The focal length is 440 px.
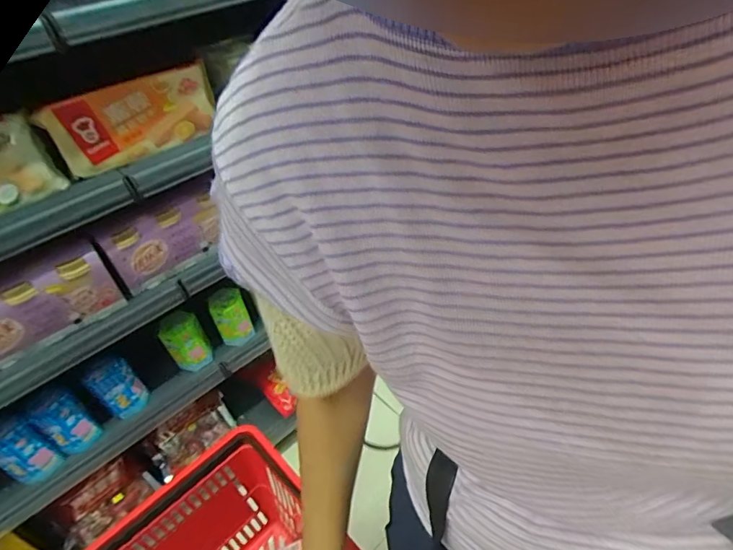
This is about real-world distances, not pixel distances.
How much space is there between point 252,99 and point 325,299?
4.20 inches

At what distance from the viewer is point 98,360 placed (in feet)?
2.70

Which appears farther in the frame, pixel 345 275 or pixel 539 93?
pixel 345 275

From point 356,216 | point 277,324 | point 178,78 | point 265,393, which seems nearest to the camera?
point 356,216

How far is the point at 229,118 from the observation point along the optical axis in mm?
210

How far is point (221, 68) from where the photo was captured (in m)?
0.77

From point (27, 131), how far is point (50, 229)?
0.15 metres

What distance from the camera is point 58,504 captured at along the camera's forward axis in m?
0.95

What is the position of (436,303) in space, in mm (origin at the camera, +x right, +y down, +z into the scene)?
(35, 14, 216)

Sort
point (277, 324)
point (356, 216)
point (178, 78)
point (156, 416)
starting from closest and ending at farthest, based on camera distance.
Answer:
point (356, 216) → point (277, 324) → point (178, 78) → point (156, 416)

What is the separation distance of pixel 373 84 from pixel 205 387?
99.7 cm

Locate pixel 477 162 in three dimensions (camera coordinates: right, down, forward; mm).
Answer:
(45, -45, 176)

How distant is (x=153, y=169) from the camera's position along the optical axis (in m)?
0.75

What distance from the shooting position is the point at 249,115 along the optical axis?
20.2 centimetres

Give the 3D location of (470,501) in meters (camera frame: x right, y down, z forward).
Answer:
(0.077, 0.168, 0.325)

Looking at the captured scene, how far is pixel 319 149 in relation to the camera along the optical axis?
0.20 m

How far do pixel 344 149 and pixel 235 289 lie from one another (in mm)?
869

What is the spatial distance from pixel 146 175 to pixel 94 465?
2.020ft

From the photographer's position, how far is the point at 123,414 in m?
0.94

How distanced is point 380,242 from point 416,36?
0.09 m

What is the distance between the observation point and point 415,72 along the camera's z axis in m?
0.17

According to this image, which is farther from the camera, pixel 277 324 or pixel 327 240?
pixel 277 324

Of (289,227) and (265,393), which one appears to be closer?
(289,227)
